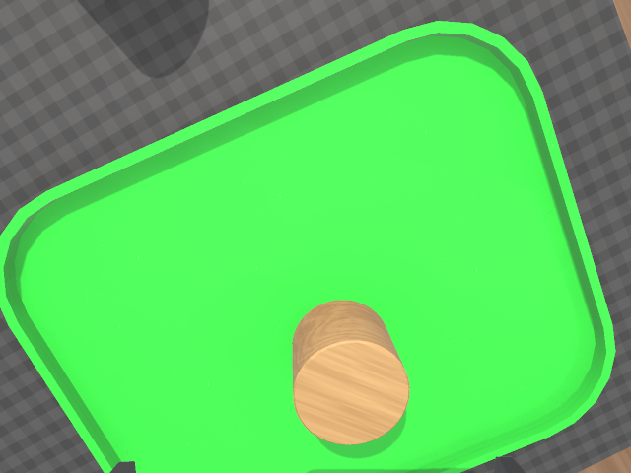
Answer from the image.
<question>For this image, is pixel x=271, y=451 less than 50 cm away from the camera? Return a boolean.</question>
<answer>true</answer>
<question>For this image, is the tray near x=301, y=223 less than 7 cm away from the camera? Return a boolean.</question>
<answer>false</answer>
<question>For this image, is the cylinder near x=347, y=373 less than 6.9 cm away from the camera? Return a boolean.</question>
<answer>false</answer>
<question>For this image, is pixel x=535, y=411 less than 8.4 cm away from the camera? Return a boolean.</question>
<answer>false</answer>
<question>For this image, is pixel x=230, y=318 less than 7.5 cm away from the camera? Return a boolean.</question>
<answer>false</answer>
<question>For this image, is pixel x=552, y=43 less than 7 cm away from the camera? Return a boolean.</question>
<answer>false</answer>
